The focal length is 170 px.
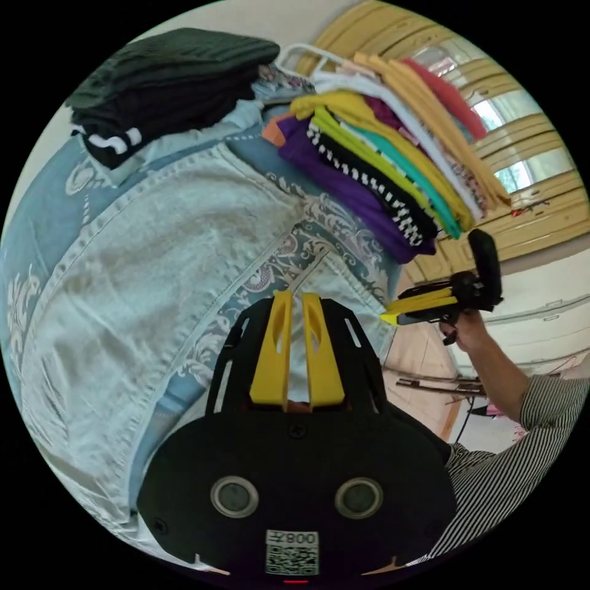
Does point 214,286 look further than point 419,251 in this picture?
No

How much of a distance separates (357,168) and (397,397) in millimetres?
1658

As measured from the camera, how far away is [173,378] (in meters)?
0.15

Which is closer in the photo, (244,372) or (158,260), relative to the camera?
(244,372)

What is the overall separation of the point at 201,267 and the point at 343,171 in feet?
0.90

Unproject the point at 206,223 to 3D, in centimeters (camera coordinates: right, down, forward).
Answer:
(-11.0, -9.3, 18.0)

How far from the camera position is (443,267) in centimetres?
104.6

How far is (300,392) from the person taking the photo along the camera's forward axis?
20.2cm

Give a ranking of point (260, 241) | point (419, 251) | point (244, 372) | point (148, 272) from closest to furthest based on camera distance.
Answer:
point (244, 372)
point (148, 272)
point (260, 241)
point (419, 251)

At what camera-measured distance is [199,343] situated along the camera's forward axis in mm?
170

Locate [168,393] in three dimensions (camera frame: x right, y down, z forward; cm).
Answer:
(-14.4, 10.2, 14.3)

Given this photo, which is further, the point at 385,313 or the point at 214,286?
the point at 385,313

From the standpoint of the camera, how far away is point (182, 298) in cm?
16.2

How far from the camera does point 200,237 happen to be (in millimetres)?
176

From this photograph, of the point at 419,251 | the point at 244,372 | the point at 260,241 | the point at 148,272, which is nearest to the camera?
the point at 244,372

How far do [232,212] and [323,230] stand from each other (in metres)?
0.14

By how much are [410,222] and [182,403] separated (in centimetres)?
44.2

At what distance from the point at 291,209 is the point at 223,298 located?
0.16 m

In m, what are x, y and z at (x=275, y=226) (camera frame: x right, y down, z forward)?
(-0.030, -0.102, 0.224)

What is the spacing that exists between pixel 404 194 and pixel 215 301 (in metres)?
0.34

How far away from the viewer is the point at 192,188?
0.574ft

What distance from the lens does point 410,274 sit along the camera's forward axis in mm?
1304

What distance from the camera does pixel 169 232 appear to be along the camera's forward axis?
0.524ft
